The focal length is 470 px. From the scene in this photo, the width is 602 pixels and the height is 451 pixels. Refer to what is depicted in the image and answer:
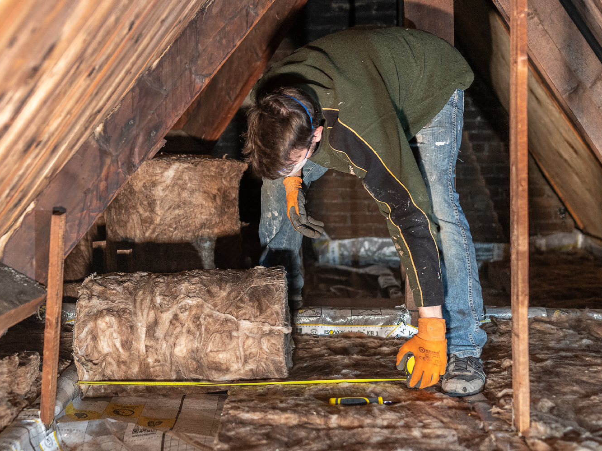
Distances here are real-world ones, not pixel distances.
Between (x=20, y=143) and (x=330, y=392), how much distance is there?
1115 mm

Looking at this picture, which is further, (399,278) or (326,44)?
(399,278)

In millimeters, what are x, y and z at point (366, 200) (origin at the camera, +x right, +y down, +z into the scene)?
(572, -217, 4099)

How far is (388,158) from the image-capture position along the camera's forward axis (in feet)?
4.39

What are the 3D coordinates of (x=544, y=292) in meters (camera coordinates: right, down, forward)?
(1.51, 0.42, 2.93)

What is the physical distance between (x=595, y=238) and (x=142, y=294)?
351 centimetres

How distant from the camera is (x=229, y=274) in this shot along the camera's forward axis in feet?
5.52

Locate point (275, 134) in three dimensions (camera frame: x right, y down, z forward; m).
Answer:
(-0.07, -0.26, 1.34)

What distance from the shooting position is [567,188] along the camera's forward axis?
11.4ft

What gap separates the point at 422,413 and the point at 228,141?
10.6 ft

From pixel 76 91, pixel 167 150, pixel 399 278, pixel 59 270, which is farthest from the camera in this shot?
pixel 399 278

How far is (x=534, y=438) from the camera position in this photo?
1193mm

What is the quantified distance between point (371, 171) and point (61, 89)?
0.81 metres

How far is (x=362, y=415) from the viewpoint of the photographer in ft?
4.43

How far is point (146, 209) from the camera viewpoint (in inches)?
88.1

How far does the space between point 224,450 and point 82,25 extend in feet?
3.38

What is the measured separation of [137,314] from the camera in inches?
62.2

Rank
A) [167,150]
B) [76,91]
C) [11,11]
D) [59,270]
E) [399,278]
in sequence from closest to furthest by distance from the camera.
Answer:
[11,11], [76,91], [59,270], [167,150], [399,278]

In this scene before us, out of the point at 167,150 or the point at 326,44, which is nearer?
the point at 326,44

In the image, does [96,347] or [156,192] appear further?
[156,192]

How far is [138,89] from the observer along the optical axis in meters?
1.60

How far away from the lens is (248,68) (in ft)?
9.11

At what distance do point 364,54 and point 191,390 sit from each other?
1255mm
